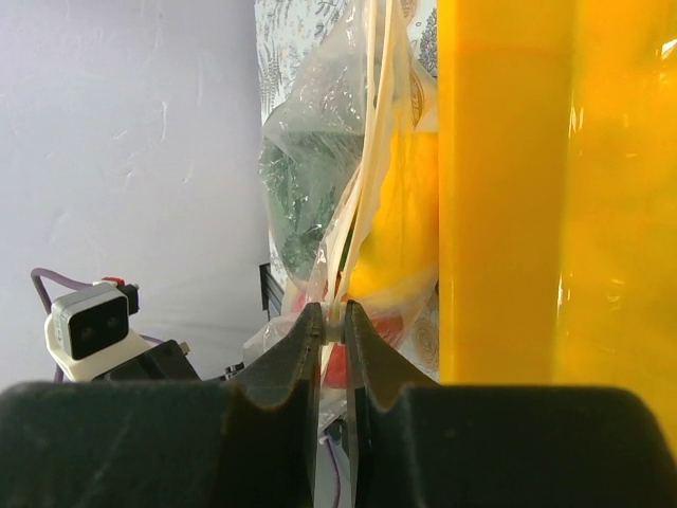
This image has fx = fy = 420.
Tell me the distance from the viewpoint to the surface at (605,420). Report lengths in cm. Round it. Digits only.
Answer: 3
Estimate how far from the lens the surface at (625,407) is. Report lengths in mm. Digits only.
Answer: 33
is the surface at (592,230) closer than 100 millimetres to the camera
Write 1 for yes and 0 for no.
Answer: 0
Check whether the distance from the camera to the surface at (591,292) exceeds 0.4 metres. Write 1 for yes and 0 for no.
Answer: 0
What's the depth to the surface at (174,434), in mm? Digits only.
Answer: 32
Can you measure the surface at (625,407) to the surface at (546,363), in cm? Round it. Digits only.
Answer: 19
